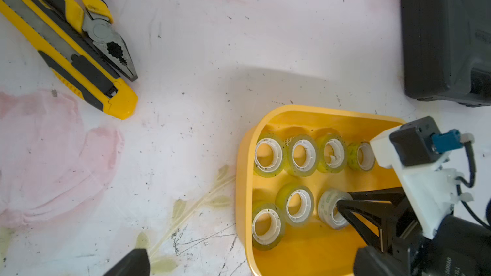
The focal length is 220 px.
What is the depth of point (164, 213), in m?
0.221
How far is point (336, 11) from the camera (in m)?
0.327
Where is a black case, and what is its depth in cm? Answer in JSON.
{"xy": [457, 38], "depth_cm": 33.5}
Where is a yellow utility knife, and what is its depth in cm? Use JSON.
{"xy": [71, 34], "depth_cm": 18.4}
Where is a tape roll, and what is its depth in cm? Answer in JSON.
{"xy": [296, 219], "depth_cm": 26.2}
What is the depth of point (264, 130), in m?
0.266
